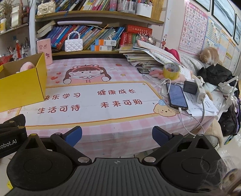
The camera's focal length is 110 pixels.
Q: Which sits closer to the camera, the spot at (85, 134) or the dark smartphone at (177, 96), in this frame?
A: spot at (85, 134)
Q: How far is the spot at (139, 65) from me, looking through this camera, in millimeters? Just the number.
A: 664
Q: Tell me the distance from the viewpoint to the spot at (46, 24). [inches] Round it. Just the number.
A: 22
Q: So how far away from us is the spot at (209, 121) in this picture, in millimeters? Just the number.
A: 388
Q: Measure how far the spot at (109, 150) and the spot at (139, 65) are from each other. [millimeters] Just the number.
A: 543
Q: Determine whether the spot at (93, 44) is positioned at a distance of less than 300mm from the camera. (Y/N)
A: N
